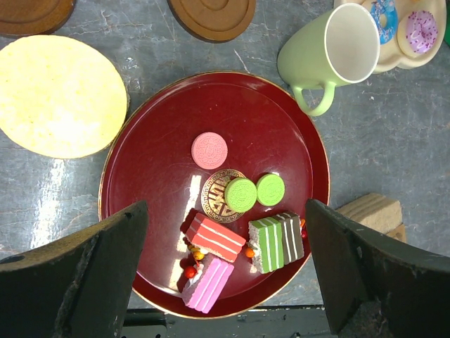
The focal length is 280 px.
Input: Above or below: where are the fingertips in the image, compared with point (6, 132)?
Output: below
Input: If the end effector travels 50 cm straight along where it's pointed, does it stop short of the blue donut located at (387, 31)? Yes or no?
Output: no
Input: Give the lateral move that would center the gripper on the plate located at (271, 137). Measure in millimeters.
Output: right: 60 mm
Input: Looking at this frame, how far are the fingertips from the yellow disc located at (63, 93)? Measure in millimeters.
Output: 189 mm
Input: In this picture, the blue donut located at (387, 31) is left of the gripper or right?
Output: right
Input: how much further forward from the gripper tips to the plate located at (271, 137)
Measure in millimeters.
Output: 194 mm
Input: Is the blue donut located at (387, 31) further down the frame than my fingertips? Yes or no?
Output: no
